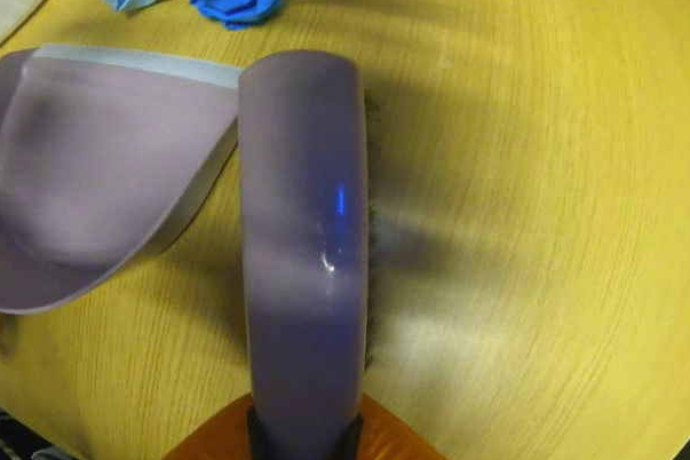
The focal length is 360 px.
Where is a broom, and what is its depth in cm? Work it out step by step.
Position in the image: (302, 232)
Opposite edges: (247, 318), (366, 314)
Size in the image = sqrt((366 - 247)**2 + (318 - 314)**2) = 119 px
True size ~ 3.5 cm
Depth = focal length * true size / size in the image = 360 * 3.5 / 119 = 10.6 cm
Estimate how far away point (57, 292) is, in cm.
16.2
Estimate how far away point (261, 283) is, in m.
0.102
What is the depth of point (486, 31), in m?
0.134
